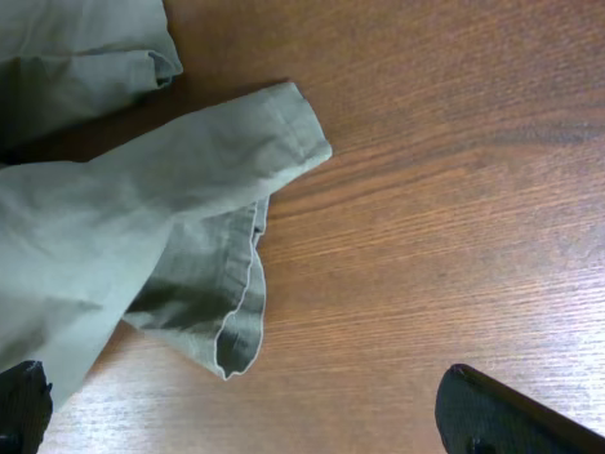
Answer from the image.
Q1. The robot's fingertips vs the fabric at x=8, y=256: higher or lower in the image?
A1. lower

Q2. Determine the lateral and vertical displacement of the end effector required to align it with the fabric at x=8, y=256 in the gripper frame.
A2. 13.8 cm to the left, 4.3 cm down

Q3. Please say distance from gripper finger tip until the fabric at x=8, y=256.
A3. 20.3 cm

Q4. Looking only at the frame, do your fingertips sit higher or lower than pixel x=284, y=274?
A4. lower

